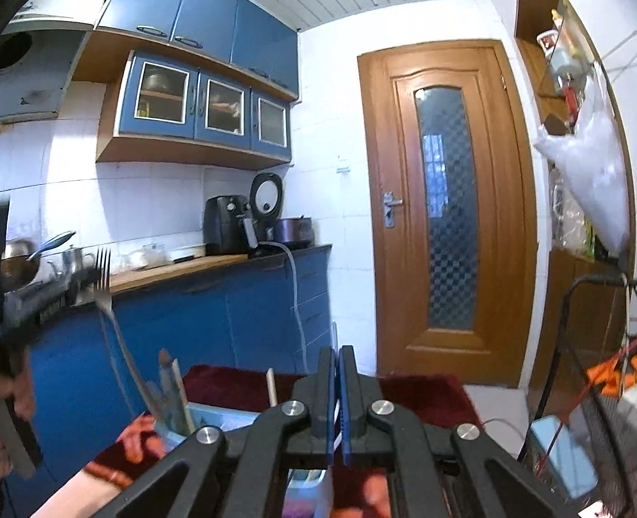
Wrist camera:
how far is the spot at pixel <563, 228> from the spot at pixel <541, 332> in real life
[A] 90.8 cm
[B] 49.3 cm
B
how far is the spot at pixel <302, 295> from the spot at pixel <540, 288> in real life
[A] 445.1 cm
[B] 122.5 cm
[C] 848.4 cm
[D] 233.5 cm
B
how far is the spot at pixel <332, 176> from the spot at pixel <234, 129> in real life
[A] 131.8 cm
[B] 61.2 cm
B
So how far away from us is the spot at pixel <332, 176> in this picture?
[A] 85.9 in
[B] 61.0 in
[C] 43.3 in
B
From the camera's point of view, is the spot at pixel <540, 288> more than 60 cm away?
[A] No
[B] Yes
B
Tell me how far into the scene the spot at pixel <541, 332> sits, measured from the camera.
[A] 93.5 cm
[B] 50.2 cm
A
